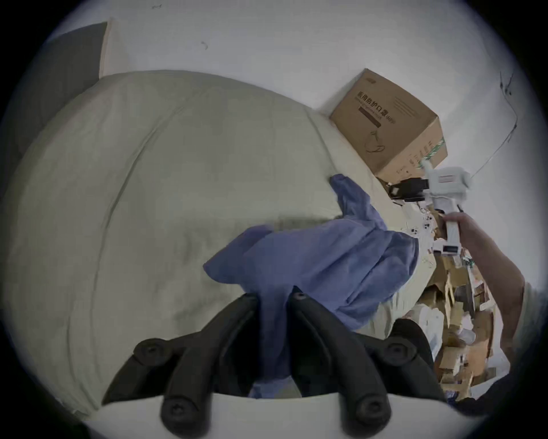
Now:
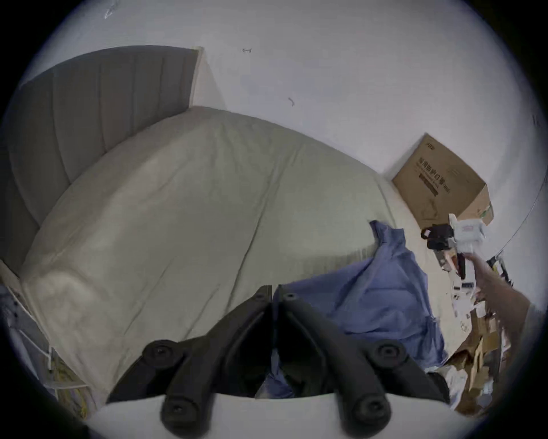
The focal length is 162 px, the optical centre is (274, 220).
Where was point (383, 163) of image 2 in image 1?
[316, 98]
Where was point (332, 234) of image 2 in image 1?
[228, 162]
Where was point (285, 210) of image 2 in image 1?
[166, 146]
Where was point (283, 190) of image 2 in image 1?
[170, 127]
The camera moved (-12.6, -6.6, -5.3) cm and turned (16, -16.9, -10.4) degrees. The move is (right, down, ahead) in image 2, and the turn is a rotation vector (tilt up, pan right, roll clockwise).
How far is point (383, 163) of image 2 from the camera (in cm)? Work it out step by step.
Match in image 1: (316, 98)
Lens distortion: too large to triangulate
Depth by eye ≈ 96.5 cm
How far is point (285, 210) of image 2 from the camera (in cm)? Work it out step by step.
Match in image 1: (166, 146)
Lens distortion: too large to triangulate
Depth by eye ≈ 37.9 cm
